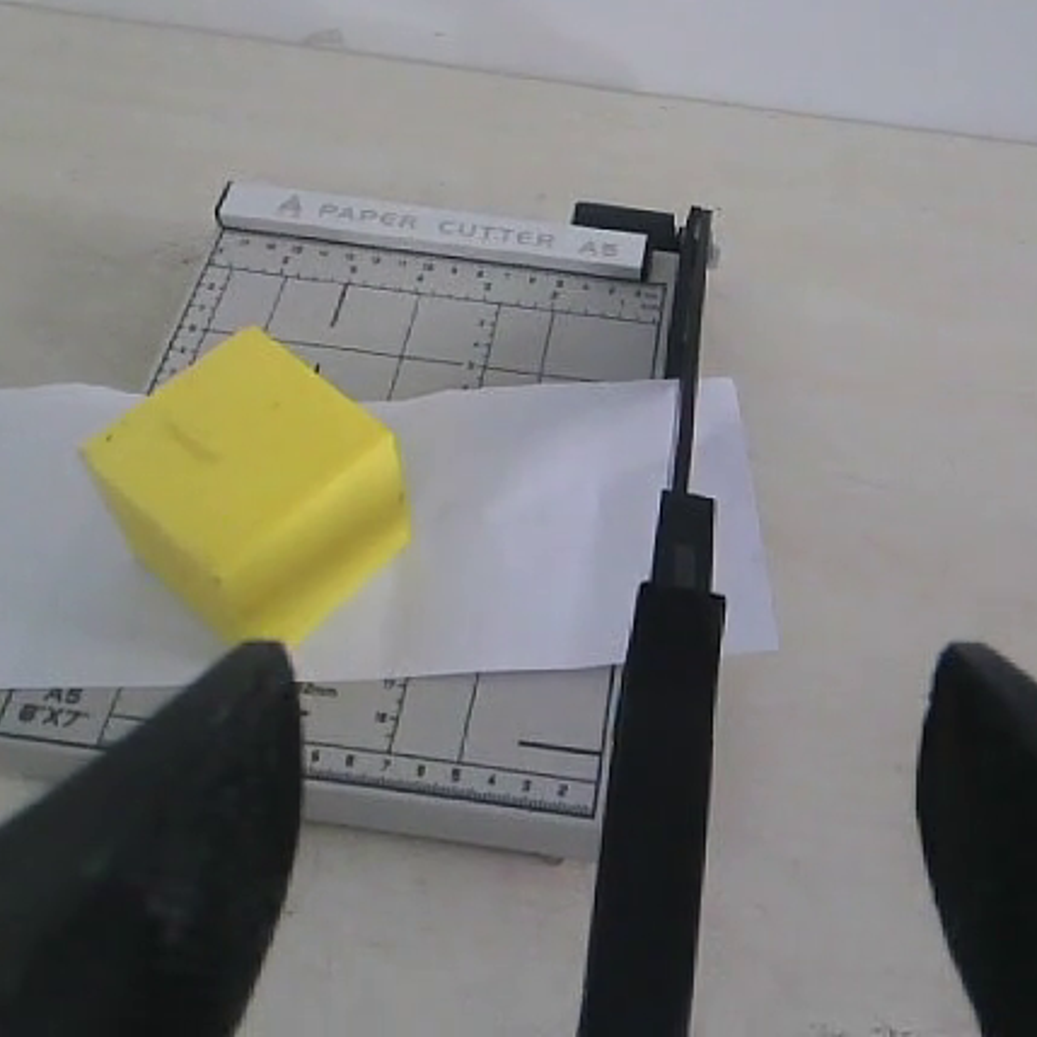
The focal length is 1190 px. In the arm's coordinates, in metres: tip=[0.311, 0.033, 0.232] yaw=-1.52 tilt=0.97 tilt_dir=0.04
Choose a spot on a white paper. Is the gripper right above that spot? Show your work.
White paper: pixel (535, 482)
Going straight down, the gripper lands at: (595, 957)
Offset right in the image ~ -0.020 m
Offset up in the image ~ 0.165 m
Image right, in the arm's axes = (cos(yaw), sin(yaw)) = (cos(-1.52), sin(-1.52)) = (0.051, -0.999)
Image up, in the arm's axes = (-sin(yaw), cos(yaw)) = (0.999, 0.051)
Move = offset right * image right + offset up * image up = -0.020 * (0.051, -0.999) + 0.165 * (0.999, 0.051) = (0.164, 0.028) m
Goal = tip + move = (0.311, 0.033) + (0.164, 0.028) = (0.475, 0.061) m
Distance to move = sqrt(0.164**2 + 0.028**2) = 0.166 m
Lined up (within 0.02 m)? 0.166 >= 0.02, so no
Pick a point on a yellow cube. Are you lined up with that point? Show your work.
Yellow cube: pixel (250, 482)
Going straight down, the gripper lands at: (595, 957)
Offset right in the image ~ -0.094 m
Offset up in the image ~ 0.128 m
Image right, in the arm's axes = (cos(yaw), sin(yaw)) = (cos(-1.52), sin(-1.52)) = (0.051, -0.999)
Image up, in the arm's axes = (-sin(yaw), cos(yaw)) = (0.999, 0.051)
Move = offset right * image right + offset up * image up = -0.094 * (0.051, -0.999) + 0.128 * (0.999, 0.051) = (0.123, 0.100) m
Goal = tip + move = (0.311, 0.033) + (0.123, 0.100) = (0.434, 0.133) m
Distance to move = sqrt(0.123**2 + 0.100**2) = 0.159 m
Lined up (within 0.02 m)? 0.159 >= 0.02, so no
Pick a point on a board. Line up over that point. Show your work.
Board: pixel (491, 760)
Going straight down, the gripper lands at: (595, 957)
Offset right in the image ~ -0.028 m
Offset up in the image ~ 0.074 m
Image right, in the arm's axes = (cos(yaw), sin(yaw)) = (cos(-1.52), sin(-1.52)) = (0.051, -0.999)
Image up, in the arm's axes = (-sin(yaw), cos(yaw)) = (0.999, 0.051)
Move = offset right * image right + offset up * image up = -0.028 * (0.051, -0.999) + 0.074 * (0.999, 0.051) = (0.072, 0.032) m
Goal = tip + move = (0.311, 0.033) + (0.072, 0.032) = (0.383, 0.065) m
Distance to move = sqrt(0.072**2 + 0.032**2) = 0.079 m
Already lined up (within 0.02 m)? 0.079 >= 0.02, so no
